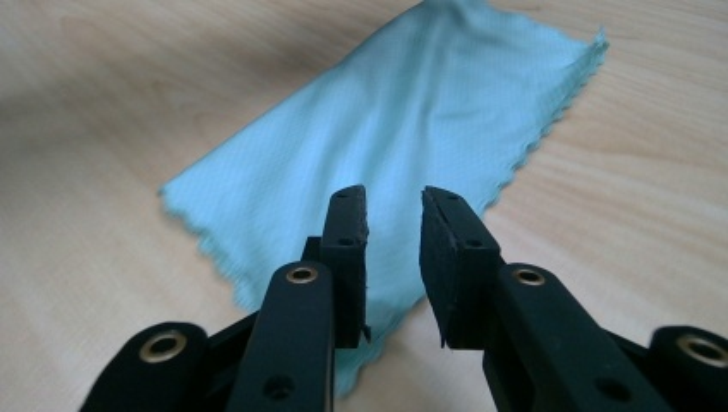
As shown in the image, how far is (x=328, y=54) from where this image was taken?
0.235 m

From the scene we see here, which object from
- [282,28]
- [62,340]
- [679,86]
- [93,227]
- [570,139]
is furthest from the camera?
[282,28]

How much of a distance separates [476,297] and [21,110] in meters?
0.262

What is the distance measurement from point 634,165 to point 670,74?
0.089 metres

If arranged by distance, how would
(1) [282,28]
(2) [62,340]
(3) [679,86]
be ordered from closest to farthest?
1. (2) [62,340]
2. (3) [679,86]
3. (1) [282,28]

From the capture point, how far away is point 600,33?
24.4cm

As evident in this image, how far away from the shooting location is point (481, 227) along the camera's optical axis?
0.079m

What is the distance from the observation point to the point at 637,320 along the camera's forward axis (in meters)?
0.128

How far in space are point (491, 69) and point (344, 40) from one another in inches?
3.78

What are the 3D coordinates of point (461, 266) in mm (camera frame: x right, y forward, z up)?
(19, 73, -12)

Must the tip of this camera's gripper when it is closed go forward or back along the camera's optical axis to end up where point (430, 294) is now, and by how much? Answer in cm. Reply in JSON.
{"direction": "back", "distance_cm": 2.2}

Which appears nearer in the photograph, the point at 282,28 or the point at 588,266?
the point at 588,266

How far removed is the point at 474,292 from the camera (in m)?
0.074

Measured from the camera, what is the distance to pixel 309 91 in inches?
8.28

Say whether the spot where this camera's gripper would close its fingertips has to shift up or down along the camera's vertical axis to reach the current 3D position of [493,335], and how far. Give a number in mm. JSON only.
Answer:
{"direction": "down", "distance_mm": 18}

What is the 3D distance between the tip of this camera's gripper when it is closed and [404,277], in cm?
3.5

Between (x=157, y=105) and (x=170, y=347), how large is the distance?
0.188m

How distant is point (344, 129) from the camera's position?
19.0 centimetres

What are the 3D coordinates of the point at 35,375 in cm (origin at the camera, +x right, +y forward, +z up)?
(-10.8, 12.2, -5.6)

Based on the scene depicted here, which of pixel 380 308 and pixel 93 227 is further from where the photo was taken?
pixel 93 227

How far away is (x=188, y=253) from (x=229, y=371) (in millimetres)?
100

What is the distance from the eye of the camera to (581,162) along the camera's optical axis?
17.4 centimetres

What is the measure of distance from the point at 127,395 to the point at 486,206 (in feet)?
0.463

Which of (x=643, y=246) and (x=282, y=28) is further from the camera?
(x=282, y=28)

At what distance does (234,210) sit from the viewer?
162 mm

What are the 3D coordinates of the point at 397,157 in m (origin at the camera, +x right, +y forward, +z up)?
(0.016, 0.178, 0.023)

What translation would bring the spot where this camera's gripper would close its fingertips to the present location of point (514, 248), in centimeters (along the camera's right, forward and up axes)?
(5.1, 3.5, -1.0)
